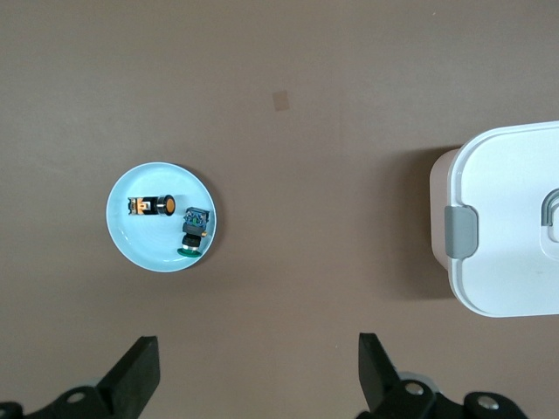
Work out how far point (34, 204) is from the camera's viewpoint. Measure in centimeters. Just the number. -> 58
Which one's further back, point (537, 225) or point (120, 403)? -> point (537, 225)
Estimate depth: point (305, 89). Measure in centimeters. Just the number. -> 54
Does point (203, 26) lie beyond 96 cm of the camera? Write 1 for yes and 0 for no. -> 0
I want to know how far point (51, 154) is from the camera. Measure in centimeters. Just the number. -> 57
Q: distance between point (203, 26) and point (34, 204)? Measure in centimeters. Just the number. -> 42
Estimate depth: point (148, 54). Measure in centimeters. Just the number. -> 54
